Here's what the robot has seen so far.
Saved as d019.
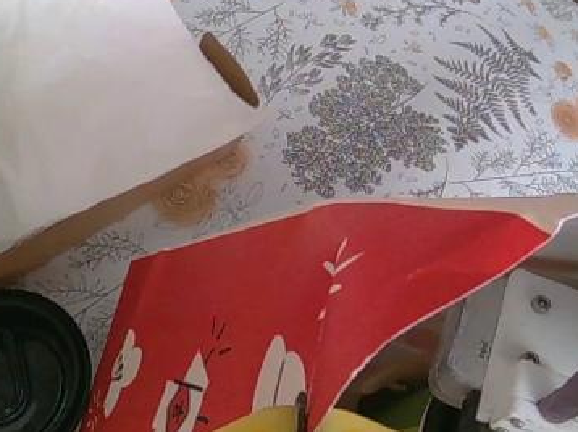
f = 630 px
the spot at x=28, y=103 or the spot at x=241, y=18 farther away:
The spot at x=241, y=18
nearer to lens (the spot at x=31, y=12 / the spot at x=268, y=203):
The spot at x=31, y=12
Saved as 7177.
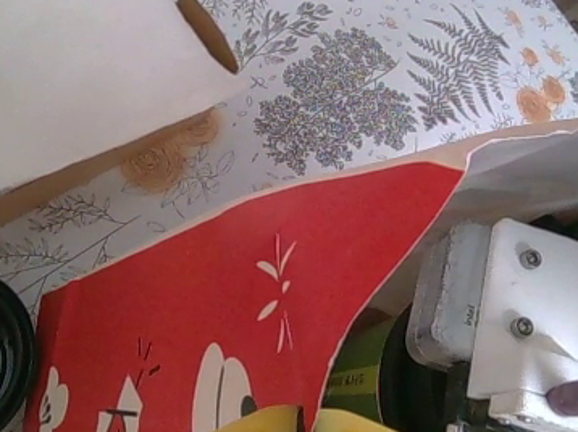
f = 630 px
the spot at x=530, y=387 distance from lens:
15.1 centimetres
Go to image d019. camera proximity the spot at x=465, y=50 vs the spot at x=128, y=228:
The spot at x=128, y=228
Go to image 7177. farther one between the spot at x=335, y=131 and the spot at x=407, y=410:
The spot at x=335, y=131
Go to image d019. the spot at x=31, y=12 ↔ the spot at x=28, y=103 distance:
6.7 centimetres
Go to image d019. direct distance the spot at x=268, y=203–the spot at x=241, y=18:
15.6 centimetres
